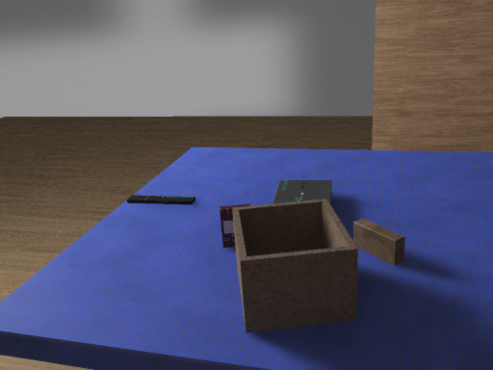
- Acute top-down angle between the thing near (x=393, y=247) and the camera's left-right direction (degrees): 57
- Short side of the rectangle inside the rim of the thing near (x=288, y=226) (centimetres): 9
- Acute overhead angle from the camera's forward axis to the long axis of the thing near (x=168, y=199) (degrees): 76
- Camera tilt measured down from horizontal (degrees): 21
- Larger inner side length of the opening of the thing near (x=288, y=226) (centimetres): 10
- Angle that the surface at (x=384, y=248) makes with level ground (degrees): 90
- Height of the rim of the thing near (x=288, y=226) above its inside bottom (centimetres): 7
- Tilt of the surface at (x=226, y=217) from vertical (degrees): 0
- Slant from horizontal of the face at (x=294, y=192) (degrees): 0
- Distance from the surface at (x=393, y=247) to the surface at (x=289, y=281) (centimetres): 15
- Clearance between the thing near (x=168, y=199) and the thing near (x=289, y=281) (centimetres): 20
